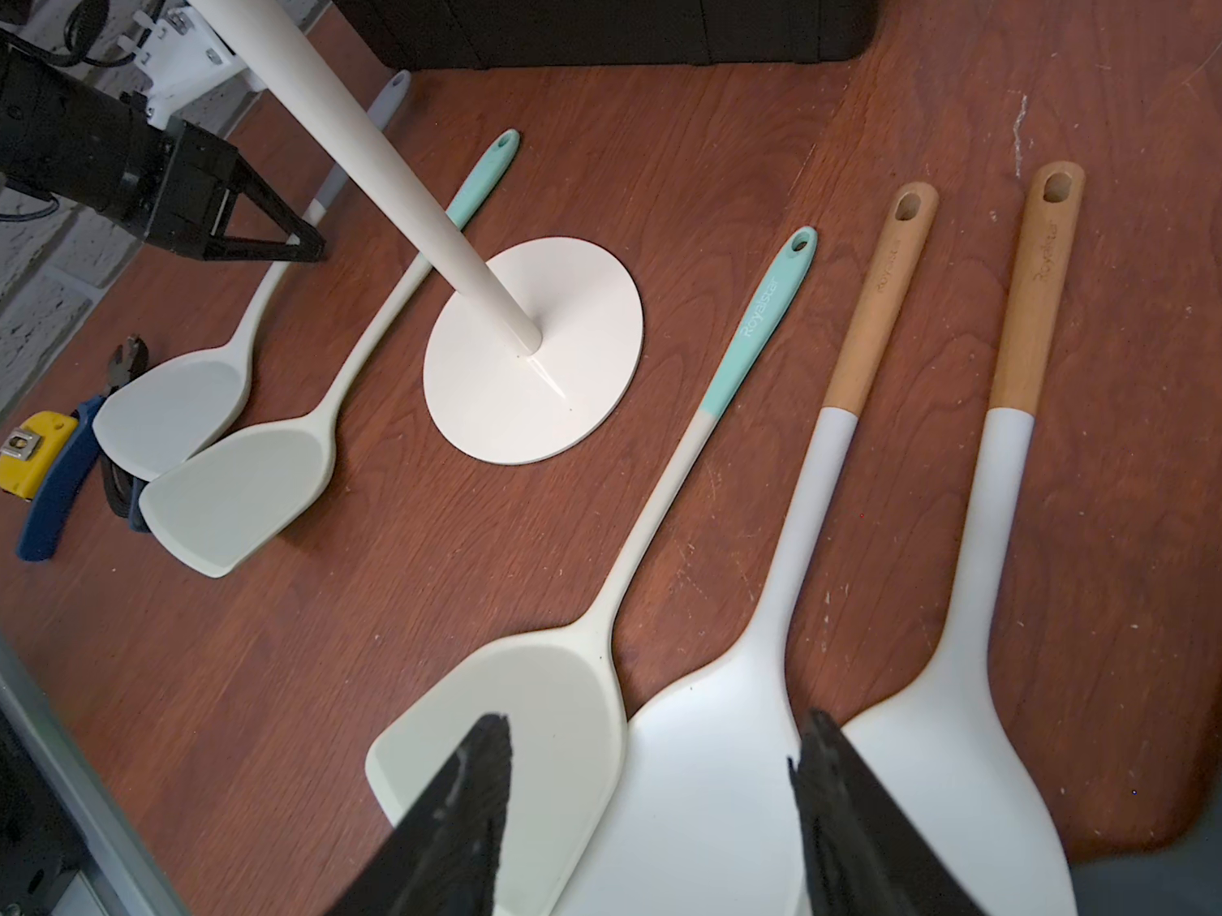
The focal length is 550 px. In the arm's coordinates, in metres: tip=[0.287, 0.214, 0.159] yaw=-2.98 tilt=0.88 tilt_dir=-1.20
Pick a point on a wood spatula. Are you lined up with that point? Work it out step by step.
Wood spatula: at (704, 759)
Going straight down, the gripper lands at: (738, 708)
Error right in the picture ~ -0.015 m
Error up in the picture ~ -0.018 m
Picture right, in the arm's axes = (cos(yaw), sin(yaw)) = (cos(-2.98), sin(-2.98)) = (-0.987, -0.161)
Picture up, in the arm's axes = (-sin(yaw), cos(yaw)) = (0.161, -0.987)
Move = error right * picture right + error up * picture up = -0.015 * (-0.987, -0.161) + (-0.018) * (0.161, -0.987) = (0.012, 0.020) m
Target = tip + move = (0.287, 0.214) + (0.012, 0.020) = (0.299, 0.234) m
Length of the move = sqrt(0.012**2 + 0.020**2) = 0.023 m
Lined up (within 0.02 m)? 0.023 >= 0.02, so no
